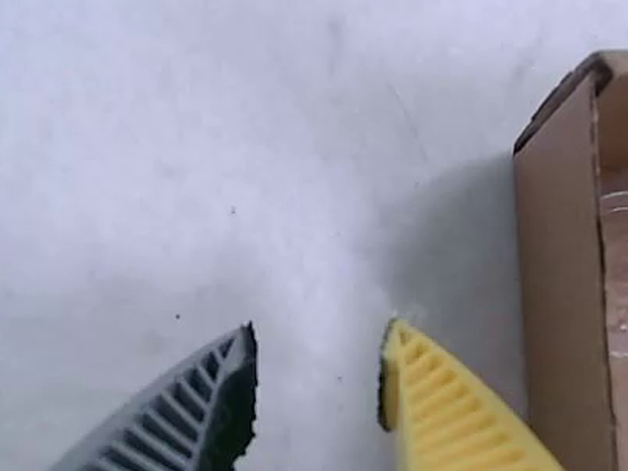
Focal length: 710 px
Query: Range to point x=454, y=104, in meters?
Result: Estimated at 0.162m.
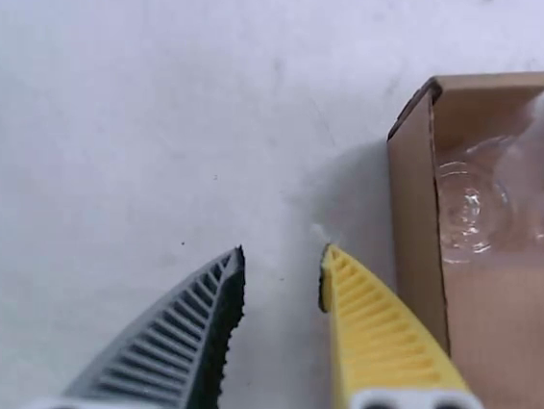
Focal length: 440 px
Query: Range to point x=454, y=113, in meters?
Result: Estimated at 0.125m.
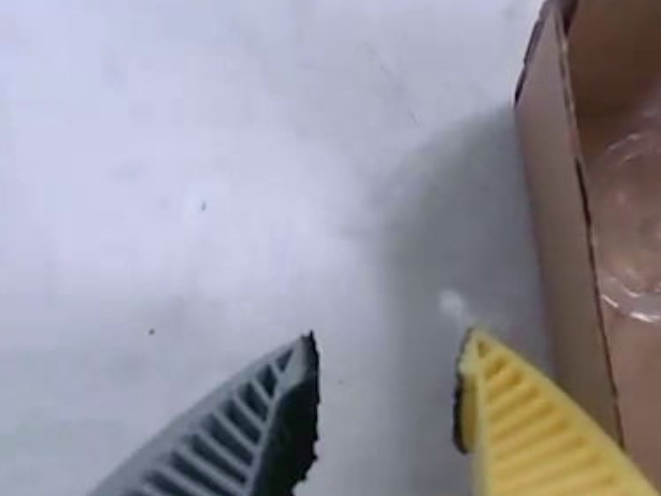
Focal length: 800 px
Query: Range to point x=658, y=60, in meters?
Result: Estimated at 0.127m.
